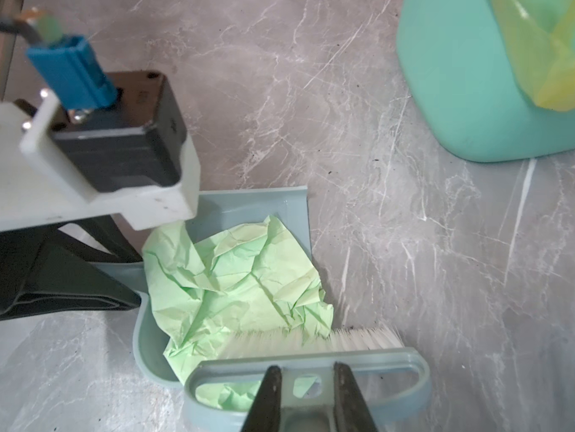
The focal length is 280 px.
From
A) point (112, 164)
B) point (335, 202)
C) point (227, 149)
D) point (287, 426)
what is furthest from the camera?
point (227, 149)

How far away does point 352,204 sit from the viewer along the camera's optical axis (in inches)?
9.07

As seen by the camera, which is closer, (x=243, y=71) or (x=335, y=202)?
(x=335, y=202)

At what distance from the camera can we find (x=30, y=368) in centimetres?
19.9

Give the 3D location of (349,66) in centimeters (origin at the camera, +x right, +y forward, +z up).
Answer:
(6.6, 29.8, 14.8)

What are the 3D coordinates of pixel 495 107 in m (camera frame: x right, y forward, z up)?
(0.141, 0.183, 0.069)

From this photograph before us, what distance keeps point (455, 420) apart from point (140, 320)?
0.201 metres

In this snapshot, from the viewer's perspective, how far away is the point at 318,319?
185 millimetres

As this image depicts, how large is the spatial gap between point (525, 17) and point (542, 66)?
0.089 feet

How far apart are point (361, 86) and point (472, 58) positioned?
11.9 centimetres

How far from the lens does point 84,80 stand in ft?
0.282

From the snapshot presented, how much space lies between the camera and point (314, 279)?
0.196 metres

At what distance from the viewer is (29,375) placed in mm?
198

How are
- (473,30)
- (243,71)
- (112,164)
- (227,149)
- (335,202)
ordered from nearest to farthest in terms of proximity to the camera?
1. (112,164)
2. (473,30)
3. (335,202)
4. (227,149)
5. (243,71)

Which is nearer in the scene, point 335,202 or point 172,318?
point 172,318

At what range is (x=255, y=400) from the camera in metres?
0.072

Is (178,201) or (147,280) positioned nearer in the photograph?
(178,201)

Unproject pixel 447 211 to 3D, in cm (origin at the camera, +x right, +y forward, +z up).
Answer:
(13.1, 22.2, 0.3)

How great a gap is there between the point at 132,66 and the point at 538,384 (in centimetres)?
43.5

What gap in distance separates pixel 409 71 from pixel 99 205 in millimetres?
268

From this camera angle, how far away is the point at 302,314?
18.7 cm

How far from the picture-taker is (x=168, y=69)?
31.3 cm

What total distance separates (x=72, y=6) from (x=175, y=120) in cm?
40.2
